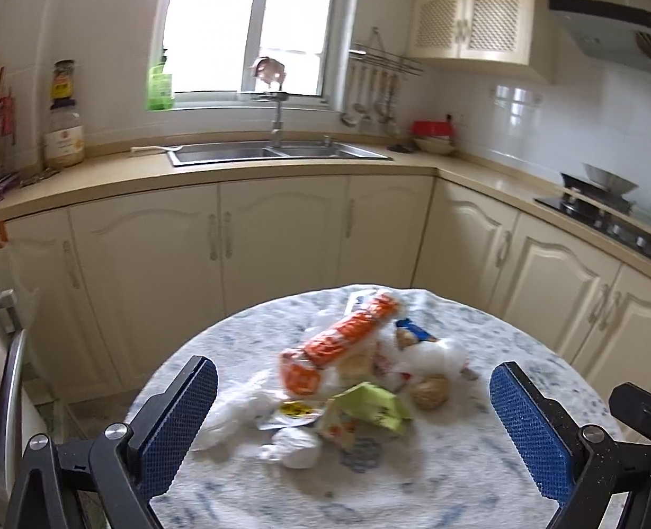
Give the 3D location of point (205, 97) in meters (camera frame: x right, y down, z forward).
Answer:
(-0.565, -0.763, 1.337)

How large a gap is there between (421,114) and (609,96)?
1.137 meters

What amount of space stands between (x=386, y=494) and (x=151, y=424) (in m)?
0.244

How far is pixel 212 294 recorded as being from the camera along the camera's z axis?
3.548 ft

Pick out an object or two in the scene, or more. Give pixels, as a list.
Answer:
- orange wrapper [345,340]

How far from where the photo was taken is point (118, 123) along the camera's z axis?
1.094m

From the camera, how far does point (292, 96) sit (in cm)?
154.2

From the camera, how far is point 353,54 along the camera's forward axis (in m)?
1.497

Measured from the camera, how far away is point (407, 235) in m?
1.430

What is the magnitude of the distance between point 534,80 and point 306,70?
118.7 cm

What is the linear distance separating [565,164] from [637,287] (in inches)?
33.54

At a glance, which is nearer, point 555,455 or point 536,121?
point 555,455

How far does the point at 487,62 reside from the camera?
4.166ft

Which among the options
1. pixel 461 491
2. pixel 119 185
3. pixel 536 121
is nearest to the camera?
pixel 461 491

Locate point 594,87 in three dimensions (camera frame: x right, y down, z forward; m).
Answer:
(1.229, -0.850, 1.021)

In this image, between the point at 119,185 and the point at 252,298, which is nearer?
the point at 119,185

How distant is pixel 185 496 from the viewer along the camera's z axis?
199 millimetres

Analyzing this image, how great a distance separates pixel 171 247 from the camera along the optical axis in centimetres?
93.8
